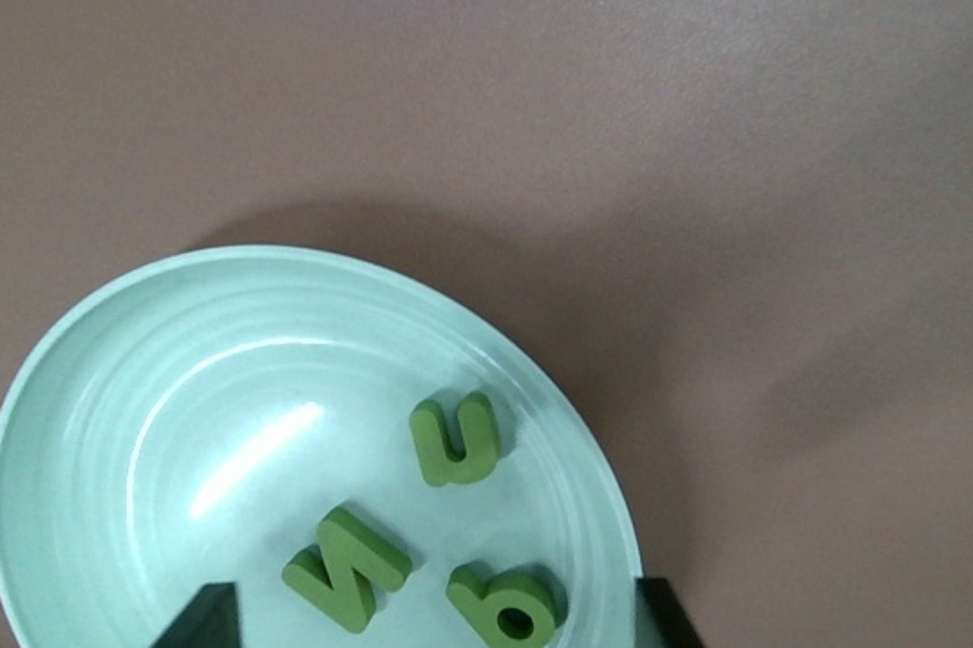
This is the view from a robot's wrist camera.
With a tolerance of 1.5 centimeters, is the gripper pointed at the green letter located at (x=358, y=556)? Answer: no
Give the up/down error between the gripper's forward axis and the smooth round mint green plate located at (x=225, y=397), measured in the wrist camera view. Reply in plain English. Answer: In the gripper frame, the vertical correction needed to align with the smooth round mint green plate located at (x=225, y=397) is 3.5 centimeters up.
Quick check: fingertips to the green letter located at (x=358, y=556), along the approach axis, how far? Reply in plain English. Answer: Ignoring sideways offset, the green letter located at (x=358, y=556) is ahead of the fingertips along the approach axis by 4.6 centimeters.
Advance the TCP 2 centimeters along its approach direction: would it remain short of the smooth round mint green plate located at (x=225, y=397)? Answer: yes
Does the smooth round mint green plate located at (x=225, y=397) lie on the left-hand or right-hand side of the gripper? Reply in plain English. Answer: To center on the smooth round mint green plate located at (x=225, y=397), the arm must translate left.
